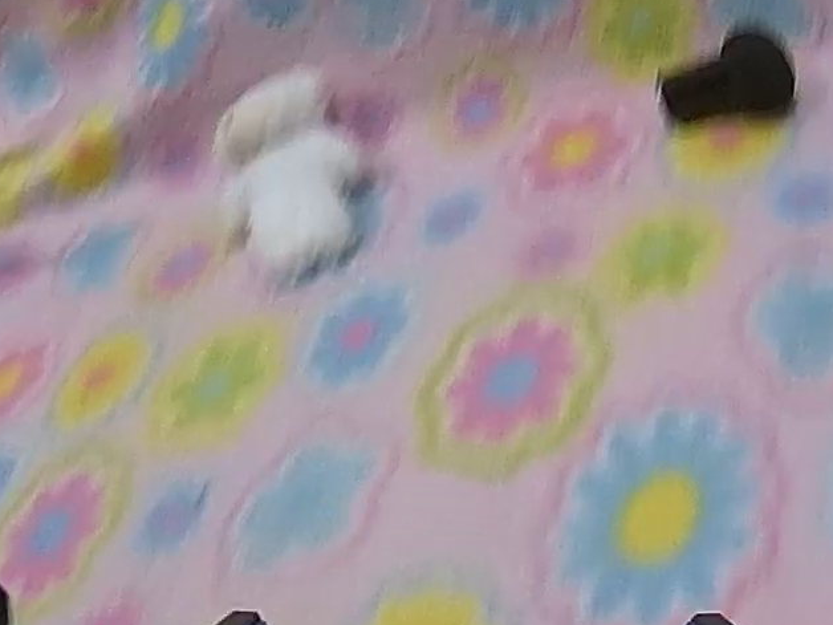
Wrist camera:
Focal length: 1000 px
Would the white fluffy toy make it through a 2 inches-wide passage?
no
